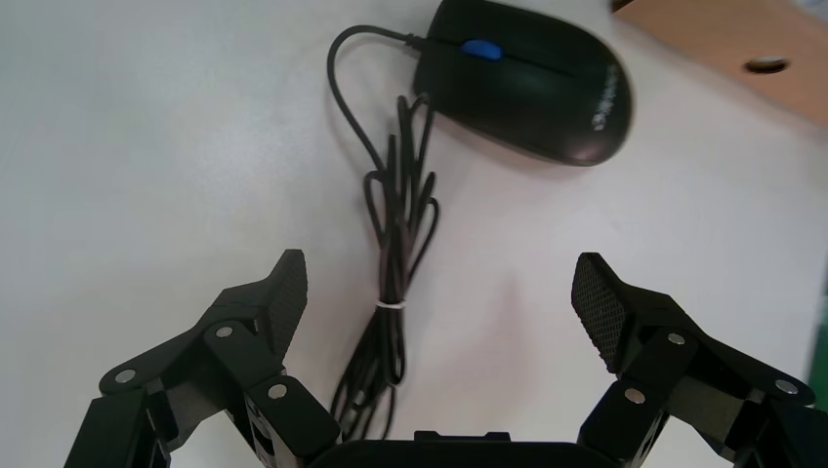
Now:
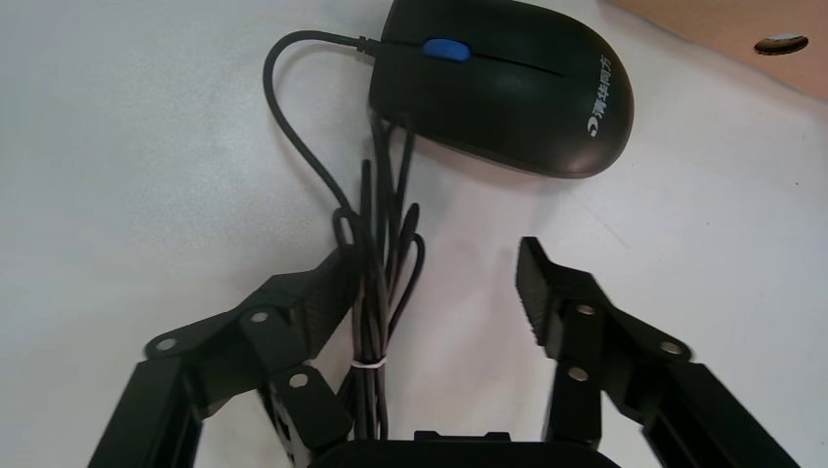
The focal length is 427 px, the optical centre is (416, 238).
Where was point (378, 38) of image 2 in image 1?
[424, 36]
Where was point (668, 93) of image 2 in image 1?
[660, 103]
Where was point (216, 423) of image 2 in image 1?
hidden
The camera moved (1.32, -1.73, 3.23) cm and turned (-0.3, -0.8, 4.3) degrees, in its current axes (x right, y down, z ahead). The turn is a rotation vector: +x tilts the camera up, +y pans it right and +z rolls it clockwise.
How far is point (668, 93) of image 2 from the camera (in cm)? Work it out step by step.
Same point in image 1: (660, 103)
Lens distortion: small
With the camera's turn undone = (660, 103) rotated by (0.3, 0.8, -4.3) degrees = (657, 81)
Shift in y = 81 - 93 = -12 px
Pixels from centre = 81 - 238 = -157 px
Depth = (focal length × move down - pixels from centre × move ahead) / shift = (427 × (-1.73) - (-157) × 3.23) / (-12) = (-738.71 - (-507.11)) / (-12) = -231.6 / (-12) = 19.3 cm
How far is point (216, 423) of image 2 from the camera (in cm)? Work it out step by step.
Same point in image 1: hidden, so can't triangulate
Estimated depth ≈ 15.6 cm
